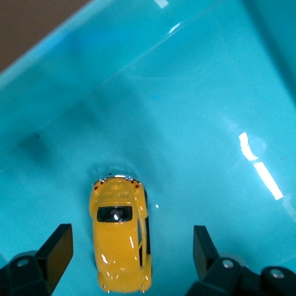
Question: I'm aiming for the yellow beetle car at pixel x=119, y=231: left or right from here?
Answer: left

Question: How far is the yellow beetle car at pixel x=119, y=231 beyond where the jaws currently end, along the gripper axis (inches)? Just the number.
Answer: 0.8

